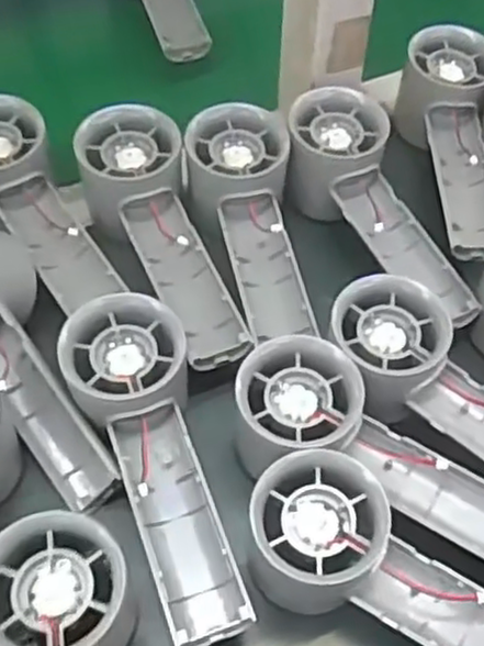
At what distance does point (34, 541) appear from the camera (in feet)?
1.009

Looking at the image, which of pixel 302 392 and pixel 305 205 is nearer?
pixel 302 392

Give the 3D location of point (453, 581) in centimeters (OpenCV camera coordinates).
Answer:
(9.0, 11.0, 31.9)

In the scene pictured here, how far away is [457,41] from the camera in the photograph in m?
0.483

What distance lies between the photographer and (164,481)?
1.150 ft

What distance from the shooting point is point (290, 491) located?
324 millimetres

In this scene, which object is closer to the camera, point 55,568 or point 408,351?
point 55,568

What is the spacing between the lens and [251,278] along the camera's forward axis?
42.1 centimetres

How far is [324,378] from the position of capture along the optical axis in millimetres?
355

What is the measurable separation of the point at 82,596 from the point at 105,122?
249 mm

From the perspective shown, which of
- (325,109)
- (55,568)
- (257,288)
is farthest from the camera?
(325,109)

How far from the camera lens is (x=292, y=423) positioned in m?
0.343

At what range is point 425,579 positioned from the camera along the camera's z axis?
320 mm

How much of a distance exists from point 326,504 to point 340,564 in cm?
2.7

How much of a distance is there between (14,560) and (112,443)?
69mm

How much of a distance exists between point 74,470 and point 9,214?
150 millimetres

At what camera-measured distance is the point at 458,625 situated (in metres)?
0.318

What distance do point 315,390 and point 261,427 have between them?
0.034 m

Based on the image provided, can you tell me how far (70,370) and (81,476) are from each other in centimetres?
5.5

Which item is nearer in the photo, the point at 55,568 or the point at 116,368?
the point at 55,568

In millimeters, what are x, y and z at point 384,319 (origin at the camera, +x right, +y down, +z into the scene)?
(71, -2, 379)

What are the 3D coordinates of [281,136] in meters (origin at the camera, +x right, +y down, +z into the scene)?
(0.022, -0.104, 0.434)

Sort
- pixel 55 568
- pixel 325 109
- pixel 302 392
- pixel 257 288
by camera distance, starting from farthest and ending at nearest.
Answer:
1. pixel 325 109
2. pixel 257 288
3. pixel 302 392
4. pixel 55 568
